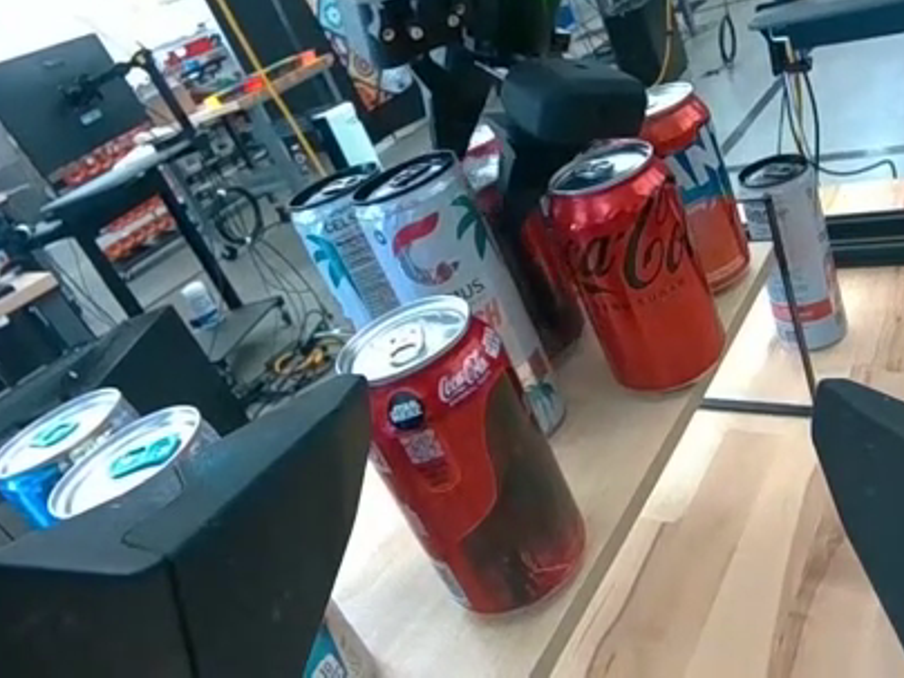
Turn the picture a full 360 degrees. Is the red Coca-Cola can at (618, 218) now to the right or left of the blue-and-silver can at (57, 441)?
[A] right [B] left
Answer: [A]
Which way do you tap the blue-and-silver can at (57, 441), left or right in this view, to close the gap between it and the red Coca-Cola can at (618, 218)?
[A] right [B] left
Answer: [A]
